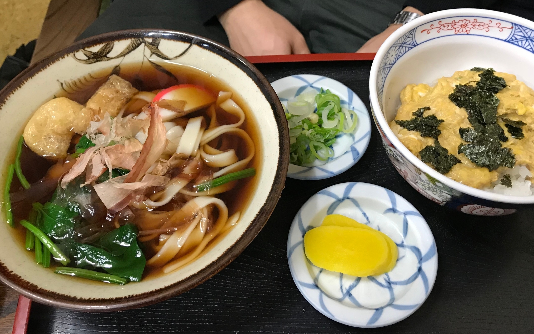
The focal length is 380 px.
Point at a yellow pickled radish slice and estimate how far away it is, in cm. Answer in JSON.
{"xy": [346, 249], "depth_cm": 25.6}
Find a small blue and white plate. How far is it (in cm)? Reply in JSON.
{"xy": [368, 289], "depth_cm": 25.7}
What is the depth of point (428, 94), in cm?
27.9
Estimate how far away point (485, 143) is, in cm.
24.5
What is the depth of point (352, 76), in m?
0.361
